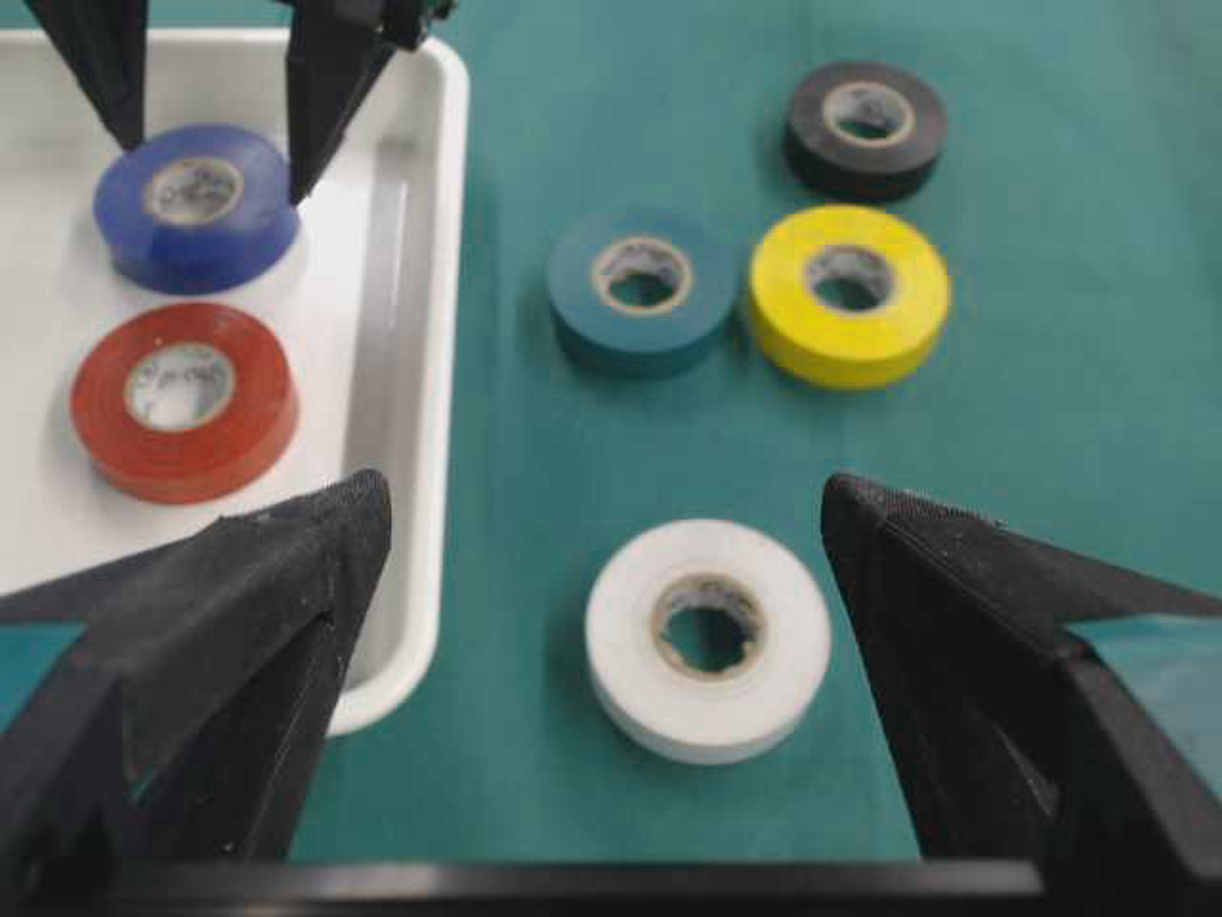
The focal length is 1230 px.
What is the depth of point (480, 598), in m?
0.415
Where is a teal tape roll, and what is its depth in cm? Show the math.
Location: (621, 335)
Endpoints: (550, 293), (736, 293)
Span in the image = 736 − 550 = 186 px
Physical span ≈ 6.9 cm
Distance = focal length × physical span ÷ span in the image = 1230 × 6.9 ÷ 186 = 45.6 cm
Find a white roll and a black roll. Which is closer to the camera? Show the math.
White roll: at (690, 715), depth ≈ 37.4 cm
Black roll: at (881, 157), depth ≈ 50.1 cm
Depths: 37.4 < 50.1
Closer to the camera: white roll
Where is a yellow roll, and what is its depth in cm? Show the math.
Location: (833, 344)
Endpoints: (753, 298), (949, 298)
Span in the image = 949 − 753 = 196 px
Physical span ≈ 7.4 cm
Distance = focal length × physical span ÷ span in the image = 1230 × 7.4 ÷ 196 = 46.4 cm
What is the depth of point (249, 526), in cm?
13.4
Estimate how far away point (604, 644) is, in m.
0.386
